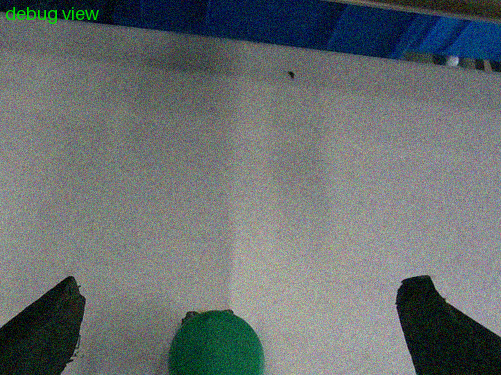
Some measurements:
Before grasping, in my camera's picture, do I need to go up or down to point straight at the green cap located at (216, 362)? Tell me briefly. Needs to go down.
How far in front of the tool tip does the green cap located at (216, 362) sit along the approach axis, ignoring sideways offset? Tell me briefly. Roughly 2 centimeters.
